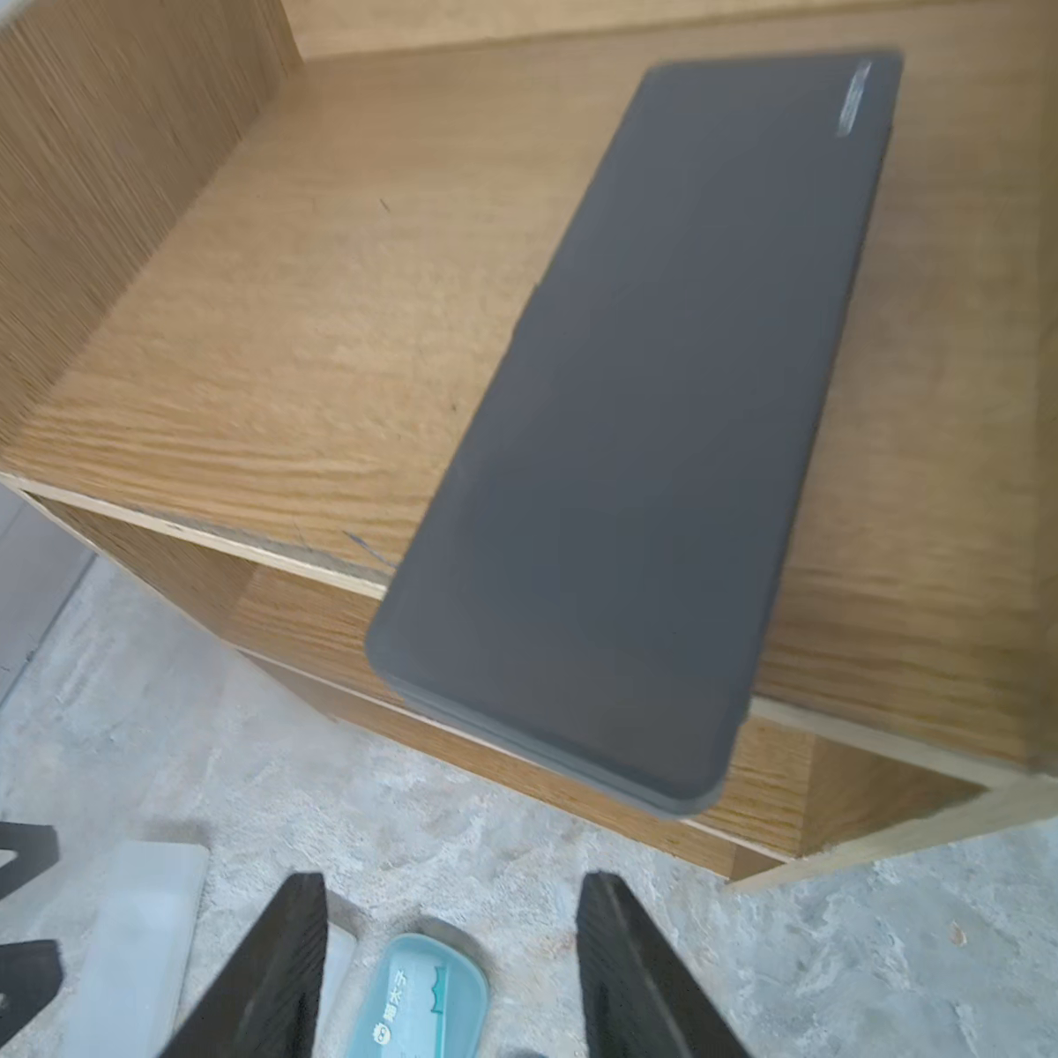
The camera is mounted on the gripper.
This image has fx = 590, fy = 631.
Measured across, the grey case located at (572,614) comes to 3 in.
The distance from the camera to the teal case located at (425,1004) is 15 in.
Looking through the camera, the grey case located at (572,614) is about 4 in away.
